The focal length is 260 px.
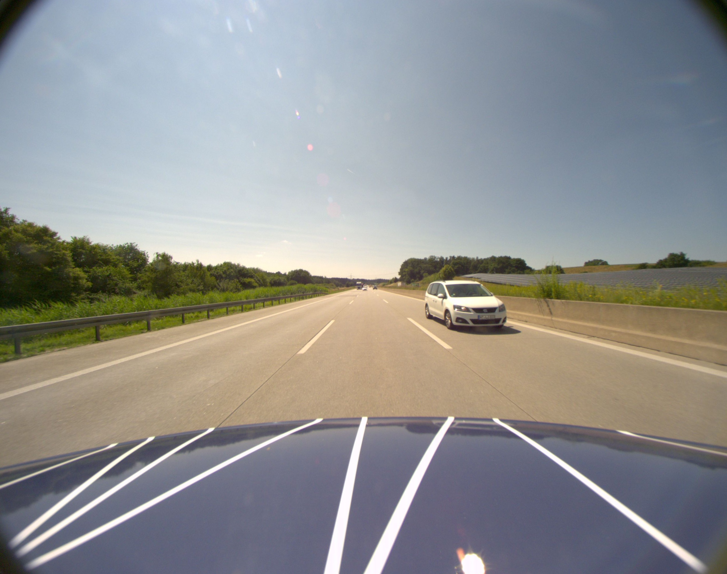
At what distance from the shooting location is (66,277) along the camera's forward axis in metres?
25.3

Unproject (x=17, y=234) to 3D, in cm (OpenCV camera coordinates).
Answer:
(-3238, -518, 2379)

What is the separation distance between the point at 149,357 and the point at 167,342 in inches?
76.2

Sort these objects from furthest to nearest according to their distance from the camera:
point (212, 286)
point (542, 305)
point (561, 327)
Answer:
point (212, 286) > point (542, 305) > point (561, 327)

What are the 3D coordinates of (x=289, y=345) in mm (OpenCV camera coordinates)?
(-2197, 1640, 7482)

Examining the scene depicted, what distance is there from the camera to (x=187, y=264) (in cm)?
5472

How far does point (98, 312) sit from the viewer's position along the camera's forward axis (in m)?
12.1

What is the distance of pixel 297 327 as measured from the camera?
10.8m

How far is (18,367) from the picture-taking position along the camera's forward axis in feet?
19.8

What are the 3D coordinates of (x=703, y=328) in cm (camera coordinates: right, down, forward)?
(628, 72, 474)

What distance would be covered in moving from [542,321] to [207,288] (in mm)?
50964

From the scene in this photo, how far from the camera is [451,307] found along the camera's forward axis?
12.3m

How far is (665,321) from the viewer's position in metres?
5.33

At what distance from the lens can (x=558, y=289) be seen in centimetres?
914

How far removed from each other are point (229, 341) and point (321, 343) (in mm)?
3226

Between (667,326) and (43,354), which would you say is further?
(43,354)

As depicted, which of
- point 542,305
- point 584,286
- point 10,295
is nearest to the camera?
point 542,305

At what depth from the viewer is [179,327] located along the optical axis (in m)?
11.5

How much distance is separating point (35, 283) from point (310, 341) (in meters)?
33.5

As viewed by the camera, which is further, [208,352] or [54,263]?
[54,263]

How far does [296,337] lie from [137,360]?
411 centimetres

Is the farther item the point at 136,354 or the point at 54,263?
the point at 54,263

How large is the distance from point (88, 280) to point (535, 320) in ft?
142
